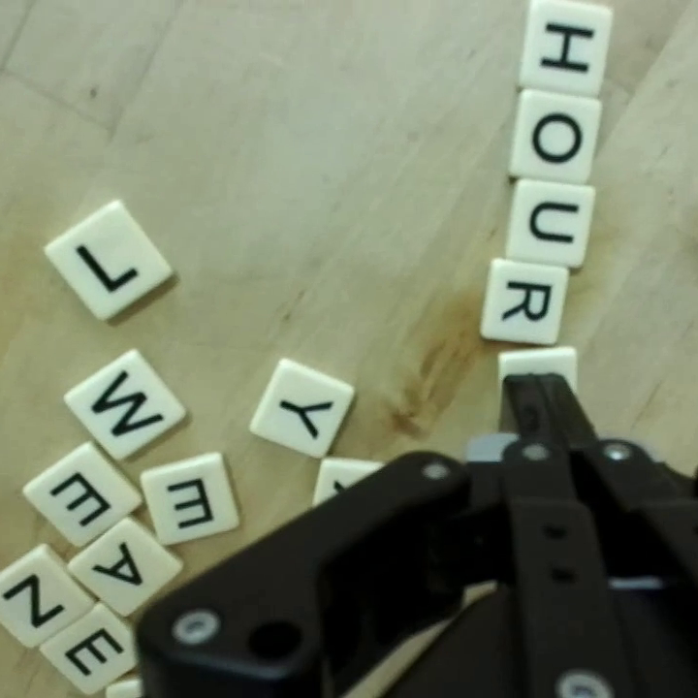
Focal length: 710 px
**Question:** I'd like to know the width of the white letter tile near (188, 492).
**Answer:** The white letter tile near (188, 492) has a width of 1.9 cm.

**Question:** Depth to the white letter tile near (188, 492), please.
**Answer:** The z-distance from the camera to the white letter tile near (188, 492) is 16.3 cm.

